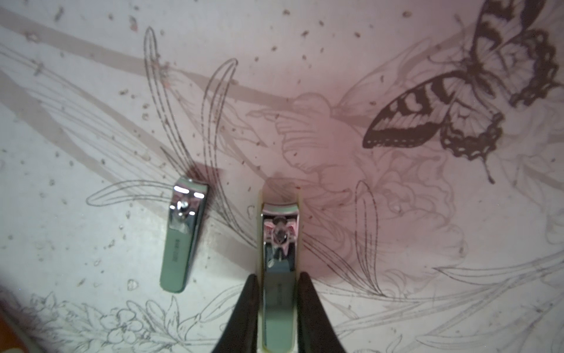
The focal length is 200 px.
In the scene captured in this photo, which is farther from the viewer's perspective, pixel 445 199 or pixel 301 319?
pixel 445 199

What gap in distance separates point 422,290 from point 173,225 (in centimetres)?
13.0

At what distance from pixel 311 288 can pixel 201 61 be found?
95 millimetres

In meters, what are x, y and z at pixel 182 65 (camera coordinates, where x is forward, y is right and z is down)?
(0.075, -0.036, -0.037)

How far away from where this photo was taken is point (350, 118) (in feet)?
0.27

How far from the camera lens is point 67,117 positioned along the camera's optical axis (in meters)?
0.08

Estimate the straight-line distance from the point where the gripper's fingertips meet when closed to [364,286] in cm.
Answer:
4.6

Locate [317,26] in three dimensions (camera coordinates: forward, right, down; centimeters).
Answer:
(7.4, 1.5, -5.1)

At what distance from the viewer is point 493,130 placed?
3.42 inches

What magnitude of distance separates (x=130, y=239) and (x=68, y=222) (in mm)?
26

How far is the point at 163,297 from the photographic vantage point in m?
0.10

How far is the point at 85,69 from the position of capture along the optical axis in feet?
0.24

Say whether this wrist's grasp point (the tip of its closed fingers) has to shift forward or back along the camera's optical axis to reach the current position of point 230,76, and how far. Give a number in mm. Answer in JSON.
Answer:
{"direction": "back", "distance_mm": 19}

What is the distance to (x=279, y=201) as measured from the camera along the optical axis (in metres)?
0.09

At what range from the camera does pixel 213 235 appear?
0.09 meters

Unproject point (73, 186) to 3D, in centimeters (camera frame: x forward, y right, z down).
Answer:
(8.2, -8.5, 0.6)

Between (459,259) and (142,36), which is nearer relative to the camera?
(142,36)

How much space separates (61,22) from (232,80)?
61 mm

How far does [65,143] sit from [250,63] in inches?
3.11

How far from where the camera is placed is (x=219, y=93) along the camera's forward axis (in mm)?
78

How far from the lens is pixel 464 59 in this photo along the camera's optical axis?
0.259 feet

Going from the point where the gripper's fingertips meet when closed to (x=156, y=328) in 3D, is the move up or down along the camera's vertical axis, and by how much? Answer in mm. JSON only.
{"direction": "down", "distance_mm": 27}

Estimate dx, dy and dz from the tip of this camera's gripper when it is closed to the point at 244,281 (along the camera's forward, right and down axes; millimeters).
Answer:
(5, -17, 1)
